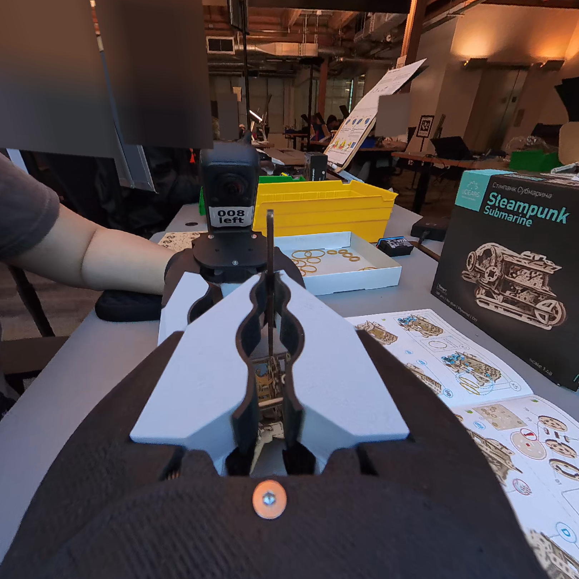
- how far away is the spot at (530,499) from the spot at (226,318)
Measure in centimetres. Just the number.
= 24.2
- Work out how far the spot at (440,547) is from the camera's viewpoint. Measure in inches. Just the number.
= 1.8
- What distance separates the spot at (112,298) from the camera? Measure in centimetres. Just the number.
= 38.3
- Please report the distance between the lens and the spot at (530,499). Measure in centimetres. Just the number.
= 19.5
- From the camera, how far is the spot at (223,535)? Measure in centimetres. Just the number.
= 4.4
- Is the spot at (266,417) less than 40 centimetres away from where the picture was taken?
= Yes.
